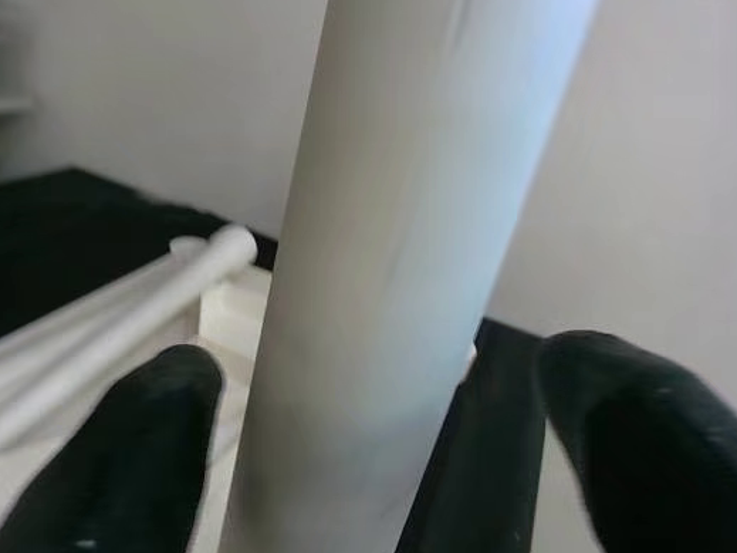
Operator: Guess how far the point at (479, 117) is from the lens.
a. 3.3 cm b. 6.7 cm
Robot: b.
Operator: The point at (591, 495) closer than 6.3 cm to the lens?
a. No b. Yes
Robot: a.
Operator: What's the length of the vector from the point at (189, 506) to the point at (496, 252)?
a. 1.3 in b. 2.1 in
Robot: b.
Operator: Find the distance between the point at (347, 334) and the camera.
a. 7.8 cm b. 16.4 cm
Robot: a.
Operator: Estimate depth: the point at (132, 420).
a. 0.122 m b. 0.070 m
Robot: b.
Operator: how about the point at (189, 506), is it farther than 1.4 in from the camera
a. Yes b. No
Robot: a.
